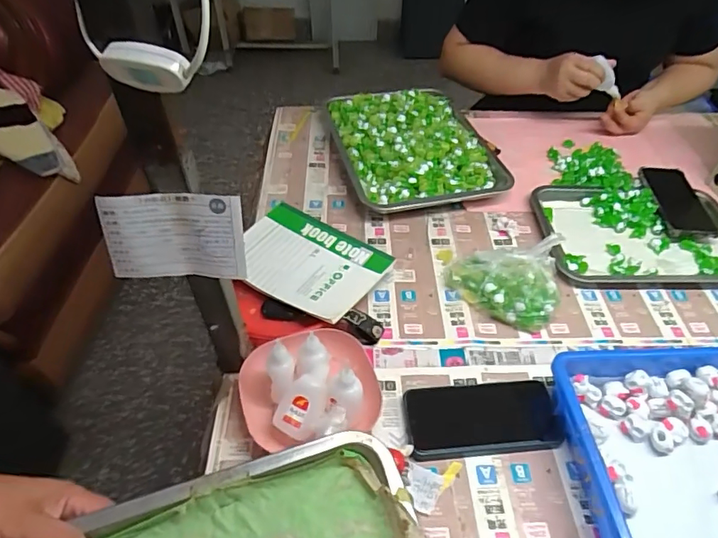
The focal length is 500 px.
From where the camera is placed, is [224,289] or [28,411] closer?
[224,289]

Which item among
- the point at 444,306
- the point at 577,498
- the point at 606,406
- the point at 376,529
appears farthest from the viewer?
the point at 444,306

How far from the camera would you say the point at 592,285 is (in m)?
0.67

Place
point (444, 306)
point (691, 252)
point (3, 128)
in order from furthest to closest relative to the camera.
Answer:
point (3, 128) > point (691, 252) > point (444, 306)

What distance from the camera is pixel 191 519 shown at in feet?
1.27

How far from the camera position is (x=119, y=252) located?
402mm

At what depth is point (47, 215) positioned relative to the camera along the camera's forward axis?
1171 mm

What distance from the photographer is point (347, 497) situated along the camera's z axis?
1.336ft

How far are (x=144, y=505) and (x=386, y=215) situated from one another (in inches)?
19.88

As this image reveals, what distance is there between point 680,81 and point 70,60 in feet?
4.60

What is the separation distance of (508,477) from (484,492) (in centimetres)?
3.1

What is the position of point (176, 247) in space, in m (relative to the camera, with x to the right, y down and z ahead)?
(-0.146, -0.018, 0.406)

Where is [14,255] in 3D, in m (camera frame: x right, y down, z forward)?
(-0.733, -0.028, 1.094)

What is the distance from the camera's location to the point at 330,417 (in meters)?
0.49

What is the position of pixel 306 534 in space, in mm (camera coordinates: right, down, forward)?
(-41, 208, 391)

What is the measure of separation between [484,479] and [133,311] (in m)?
1.32

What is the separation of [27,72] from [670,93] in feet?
4.91

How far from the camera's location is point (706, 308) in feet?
2.15

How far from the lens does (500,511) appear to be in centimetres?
47.1

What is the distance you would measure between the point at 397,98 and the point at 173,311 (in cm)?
96.2

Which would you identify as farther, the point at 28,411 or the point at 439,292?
the point at 28,411

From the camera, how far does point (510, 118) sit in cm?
100.7
